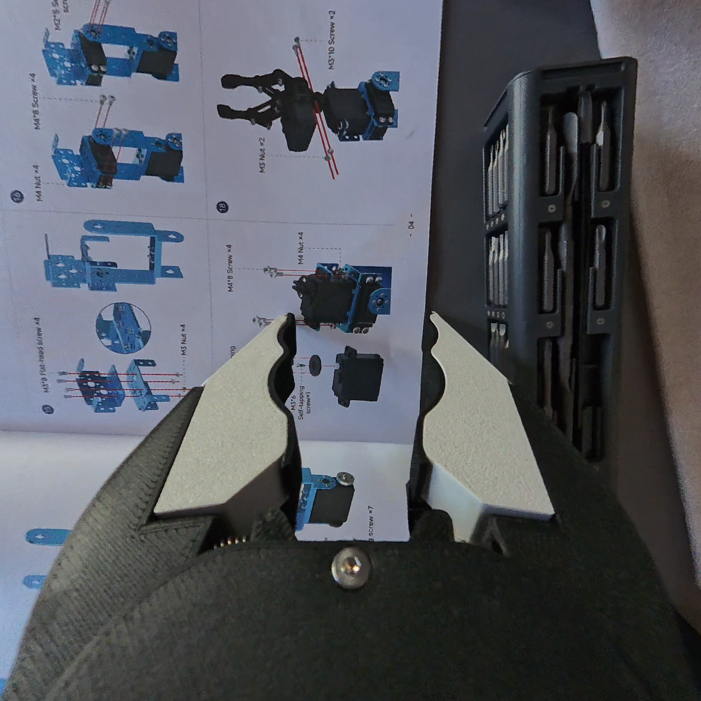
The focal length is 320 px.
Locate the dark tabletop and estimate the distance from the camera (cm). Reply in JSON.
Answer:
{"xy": [496, 24], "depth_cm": 13.1}

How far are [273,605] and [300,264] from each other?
0.427 feet

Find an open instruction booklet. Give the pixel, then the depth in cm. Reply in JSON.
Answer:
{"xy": [210, 193], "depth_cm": 14.6}

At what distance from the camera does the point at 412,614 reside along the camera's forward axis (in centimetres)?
4.6

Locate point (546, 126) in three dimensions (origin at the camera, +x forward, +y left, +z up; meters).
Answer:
(0.105, -0.067, 0.077)

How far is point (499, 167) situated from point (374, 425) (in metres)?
0.126

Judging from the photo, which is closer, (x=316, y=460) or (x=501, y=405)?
(x=501, y=405)

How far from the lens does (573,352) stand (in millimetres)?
118

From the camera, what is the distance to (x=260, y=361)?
0.339 ft

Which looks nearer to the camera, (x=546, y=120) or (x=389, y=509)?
(x=546, y=120)

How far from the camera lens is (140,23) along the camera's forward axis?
13.6cm

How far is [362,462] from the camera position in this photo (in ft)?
0.517

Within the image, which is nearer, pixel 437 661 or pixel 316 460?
pixel 437 661

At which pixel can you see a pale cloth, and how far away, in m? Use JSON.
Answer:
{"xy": [682, 168], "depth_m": 0.131}

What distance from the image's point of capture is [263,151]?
0.469ft

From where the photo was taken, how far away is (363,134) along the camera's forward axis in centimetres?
14.1

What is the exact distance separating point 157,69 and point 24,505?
0.205 meters

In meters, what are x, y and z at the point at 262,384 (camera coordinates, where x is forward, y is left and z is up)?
(0.094, 0.025, -0.010)

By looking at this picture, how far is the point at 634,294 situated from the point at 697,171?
0.181ft

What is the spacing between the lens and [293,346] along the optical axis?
5.05 inches
